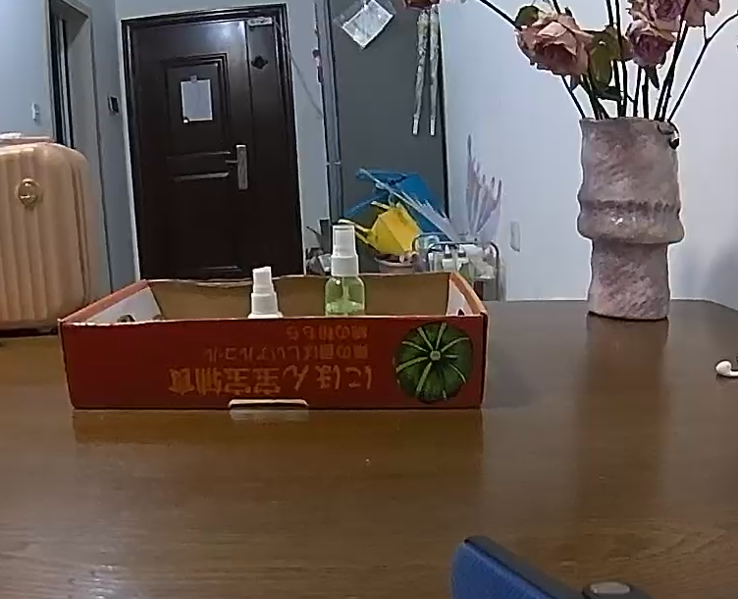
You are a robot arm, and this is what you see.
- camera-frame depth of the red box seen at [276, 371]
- 20.9 inches.
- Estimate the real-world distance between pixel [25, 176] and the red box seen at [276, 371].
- 18.5 inches.
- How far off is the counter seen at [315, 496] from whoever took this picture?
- 15.4 inches.
